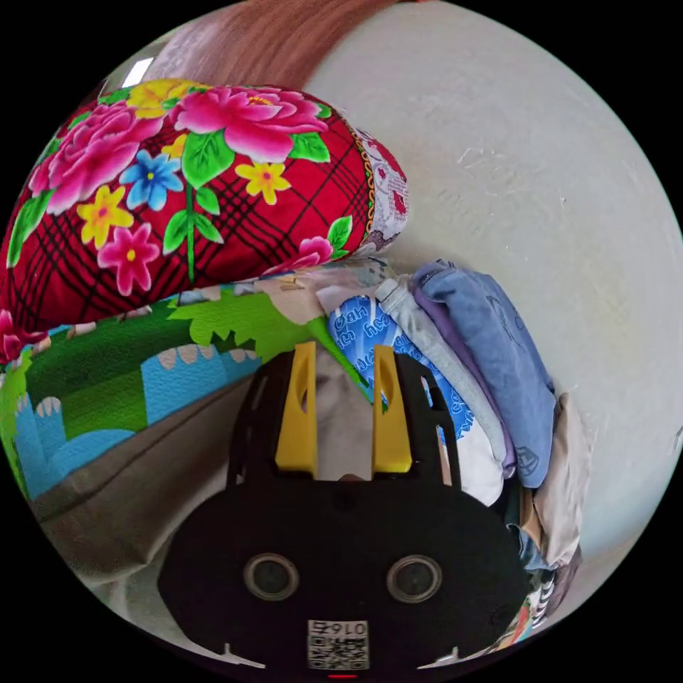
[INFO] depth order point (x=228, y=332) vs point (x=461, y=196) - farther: Point (x=461, y=196)
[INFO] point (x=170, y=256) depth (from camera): 168 millimetres
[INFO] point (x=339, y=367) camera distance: 287 millimetres
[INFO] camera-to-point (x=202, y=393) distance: 180 millimetres
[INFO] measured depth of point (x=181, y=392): 168 millimetres
